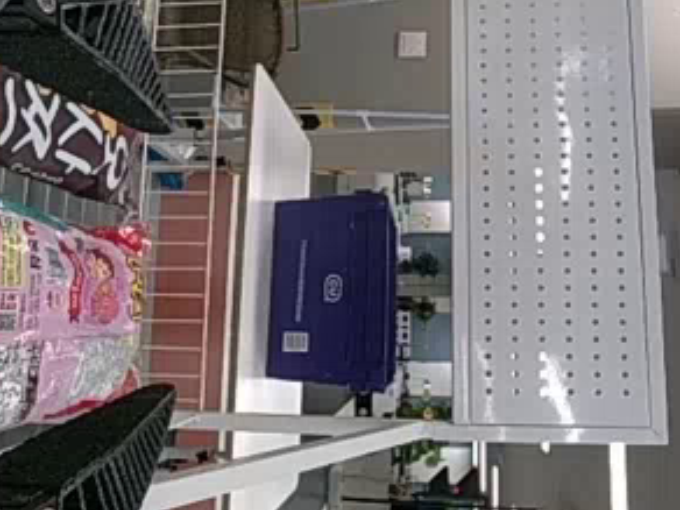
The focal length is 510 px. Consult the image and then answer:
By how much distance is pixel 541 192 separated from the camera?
1.549 ft

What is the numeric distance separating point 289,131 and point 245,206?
43.7 centimetres

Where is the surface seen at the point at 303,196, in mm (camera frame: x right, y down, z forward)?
(-121, -200, 1750)

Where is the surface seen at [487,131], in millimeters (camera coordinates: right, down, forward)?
(145, -121, 487)

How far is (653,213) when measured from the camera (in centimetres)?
45.2

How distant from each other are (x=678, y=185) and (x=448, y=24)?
1.63 meters

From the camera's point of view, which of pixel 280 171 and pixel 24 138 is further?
pixel 280 171

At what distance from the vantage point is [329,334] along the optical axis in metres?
1.34

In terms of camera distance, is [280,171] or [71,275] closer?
[71,275]

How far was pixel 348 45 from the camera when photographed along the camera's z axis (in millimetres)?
2370

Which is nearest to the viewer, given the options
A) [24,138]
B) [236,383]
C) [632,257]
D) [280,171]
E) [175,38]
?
[24,138]

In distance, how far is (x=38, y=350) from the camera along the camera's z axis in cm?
35.0

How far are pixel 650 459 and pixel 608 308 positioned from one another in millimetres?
3267

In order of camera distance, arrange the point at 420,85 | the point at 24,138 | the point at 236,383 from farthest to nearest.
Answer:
the point at 420,85
the point at 236,383
the point at 24,138

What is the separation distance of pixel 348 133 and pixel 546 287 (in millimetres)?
2072

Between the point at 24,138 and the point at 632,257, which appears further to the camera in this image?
the point at 632,257

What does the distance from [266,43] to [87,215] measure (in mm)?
1406

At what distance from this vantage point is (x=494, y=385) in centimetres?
45.7

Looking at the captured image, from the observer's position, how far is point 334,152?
8.786 feet

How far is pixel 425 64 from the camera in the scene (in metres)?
2.28

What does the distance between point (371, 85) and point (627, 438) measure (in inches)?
83.65

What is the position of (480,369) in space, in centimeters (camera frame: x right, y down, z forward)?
(13.1, 10.6, 46.0)

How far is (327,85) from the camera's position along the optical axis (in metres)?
2.37
